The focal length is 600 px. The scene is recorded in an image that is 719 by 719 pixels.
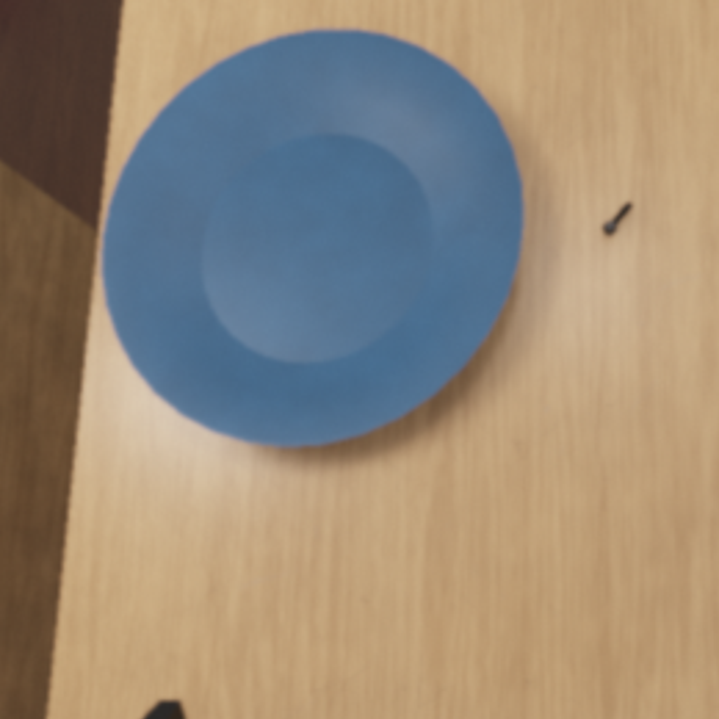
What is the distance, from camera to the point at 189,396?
387 millimetres

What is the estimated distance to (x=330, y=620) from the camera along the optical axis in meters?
0.335

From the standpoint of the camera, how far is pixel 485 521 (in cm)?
32.7

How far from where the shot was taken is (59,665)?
0.378m

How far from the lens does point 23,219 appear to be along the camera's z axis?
89.6 centimetres

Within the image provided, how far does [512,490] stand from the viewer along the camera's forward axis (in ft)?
1.076

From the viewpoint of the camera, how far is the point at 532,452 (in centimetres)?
33.2

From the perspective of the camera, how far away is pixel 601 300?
34.9 cm
